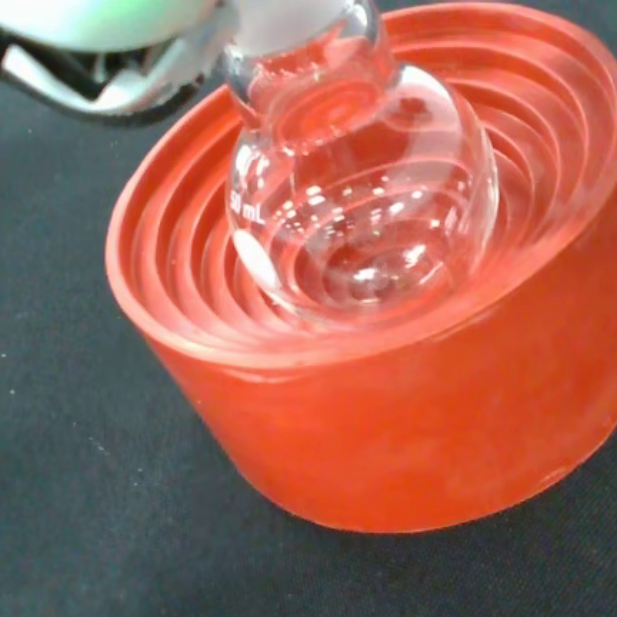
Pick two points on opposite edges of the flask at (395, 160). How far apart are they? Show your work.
Real span ≈ 4.4 cm
Opposite edges: (232, 164), (494, 159)
Span in pixels = sqrt((494 - 232)^2 + (164 - 159)^2) = 262 px
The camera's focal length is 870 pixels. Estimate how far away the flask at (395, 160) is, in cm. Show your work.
Depth = focal length * real span / span in pixels = 870 * 4.4 / 262 = 14.6 cm
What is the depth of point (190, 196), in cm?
17.5
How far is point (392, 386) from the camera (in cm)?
12.8
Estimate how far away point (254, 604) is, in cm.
16.0
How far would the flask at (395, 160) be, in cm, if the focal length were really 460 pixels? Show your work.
Depth = focal length * real span / span in pixels = 460 * 4.4 / 262 = 7.7 cm
